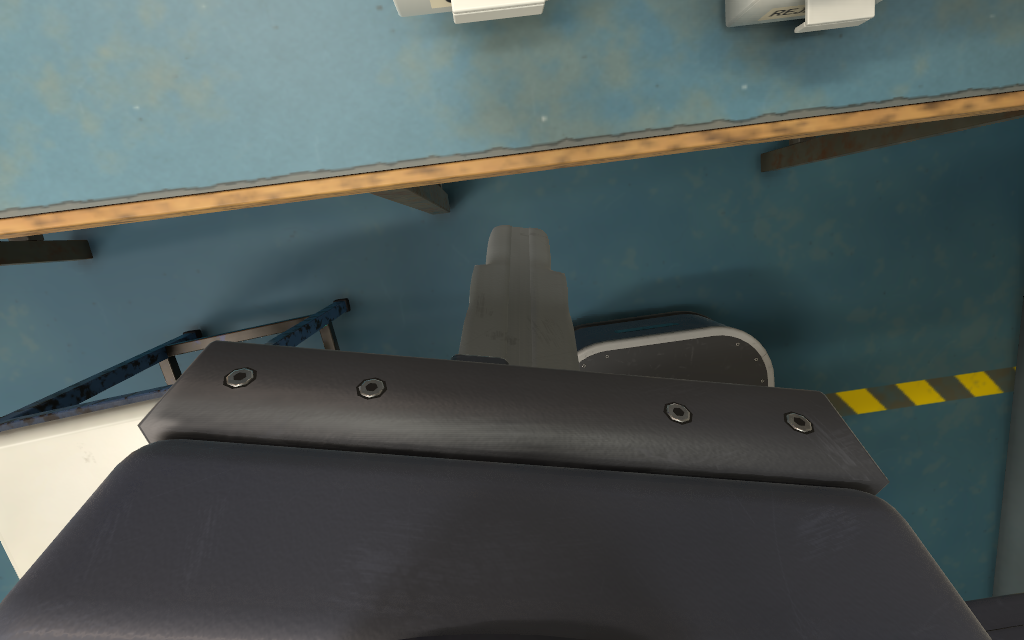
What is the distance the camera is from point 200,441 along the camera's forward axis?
0.062 meters

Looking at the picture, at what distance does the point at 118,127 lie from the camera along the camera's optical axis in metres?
0.282

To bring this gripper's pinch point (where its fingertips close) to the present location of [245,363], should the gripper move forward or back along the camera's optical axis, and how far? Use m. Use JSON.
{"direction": "back", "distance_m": 0.089}

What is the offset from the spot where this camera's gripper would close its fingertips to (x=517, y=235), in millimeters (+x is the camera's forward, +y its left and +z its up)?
(-12, 0, 3)

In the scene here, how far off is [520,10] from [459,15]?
0.088ft

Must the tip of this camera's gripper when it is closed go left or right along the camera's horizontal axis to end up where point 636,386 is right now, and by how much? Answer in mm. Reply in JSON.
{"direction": "right", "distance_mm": 20}

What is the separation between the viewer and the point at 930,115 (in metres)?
0.309

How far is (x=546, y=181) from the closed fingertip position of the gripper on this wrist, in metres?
0.958

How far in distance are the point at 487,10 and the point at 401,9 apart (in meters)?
0.051

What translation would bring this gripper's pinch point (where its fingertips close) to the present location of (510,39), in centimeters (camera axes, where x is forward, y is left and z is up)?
(12.3, 0.3, 15.5)

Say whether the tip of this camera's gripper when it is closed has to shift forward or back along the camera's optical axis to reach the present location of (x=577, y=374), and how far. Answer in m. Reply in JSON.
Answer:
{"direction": "back", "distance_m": 0.083}

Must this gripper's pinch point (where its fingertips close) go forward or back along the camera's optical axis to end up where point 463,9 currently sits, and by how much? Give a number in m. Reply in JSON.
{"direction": "forward", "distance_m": 0.025}

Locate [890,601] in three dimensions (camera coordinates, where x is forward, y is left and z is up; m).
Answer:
(0.052, -0.044, -0.033)

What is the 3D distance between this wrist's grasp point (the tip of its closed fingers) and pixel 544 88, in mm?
183

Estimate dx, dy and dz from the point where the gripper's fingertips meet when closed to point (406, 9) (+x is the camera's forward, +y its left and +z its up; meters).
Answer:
(0.052, 0.053, 0.124)

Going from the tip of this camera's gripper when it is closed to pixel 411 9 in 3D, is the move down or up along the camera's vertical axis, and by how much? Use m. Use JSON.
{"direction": "up", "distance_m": 0.125}

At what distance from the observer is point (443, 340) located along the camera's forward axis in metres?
1.126

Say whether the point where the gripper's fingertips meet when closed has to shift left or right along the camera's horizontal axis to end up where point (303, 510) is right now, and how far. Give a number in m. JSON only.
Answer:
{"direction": "left", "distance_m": 0.027}

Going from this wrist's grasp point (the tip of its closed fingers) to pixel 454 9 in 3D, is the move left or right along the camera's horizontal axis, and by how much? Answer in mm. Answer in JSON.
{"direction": "left", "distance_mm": 26}
